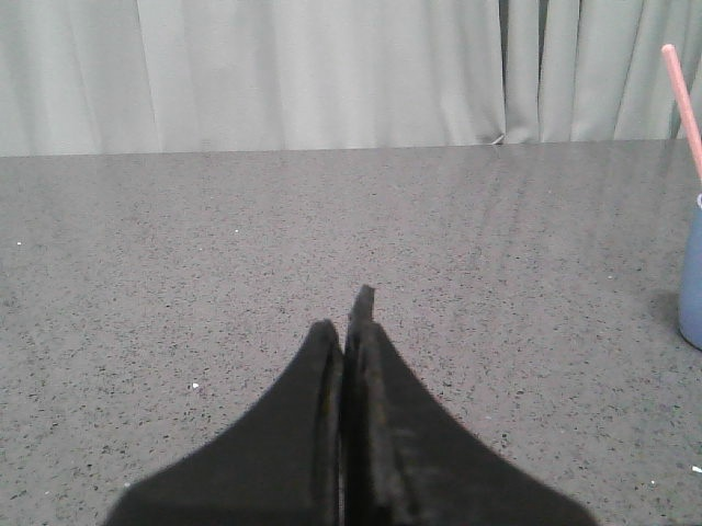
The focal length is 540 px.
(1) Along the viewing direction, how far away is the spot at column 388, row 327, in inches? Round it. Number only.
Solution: 17
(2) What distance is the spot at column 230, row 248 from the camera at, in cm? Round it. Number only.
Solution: 54
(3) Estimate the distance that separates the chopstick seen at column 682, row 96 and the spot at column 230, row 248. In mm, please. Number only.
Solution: 404
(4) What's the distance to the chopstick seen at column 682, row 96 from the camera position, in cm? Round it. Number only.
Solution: 37
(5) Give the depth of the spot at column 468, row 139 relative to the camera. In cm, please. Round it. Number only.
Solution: 85
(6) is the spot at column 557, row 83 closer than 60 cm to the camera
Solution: No
